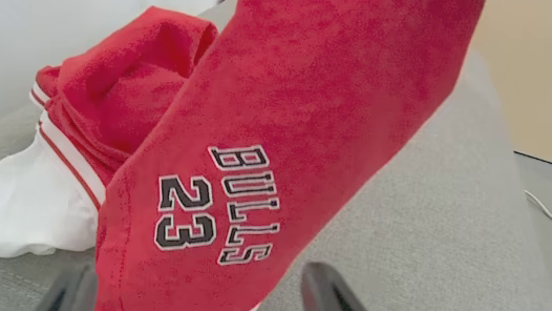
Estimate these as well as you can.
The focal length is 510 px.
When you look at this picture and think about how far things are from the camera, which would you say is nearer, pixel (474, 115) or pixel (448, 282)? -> pixel (448, 282)
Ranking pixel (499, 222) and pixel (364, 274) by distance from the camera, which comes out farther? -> pixel (499, 222)
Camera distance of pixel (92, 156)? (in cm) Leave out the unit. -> 34.1
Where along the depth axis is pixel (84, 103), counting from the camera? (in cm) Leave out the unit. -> 35.0
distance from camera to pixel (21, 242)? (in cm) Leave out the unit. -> 30.4
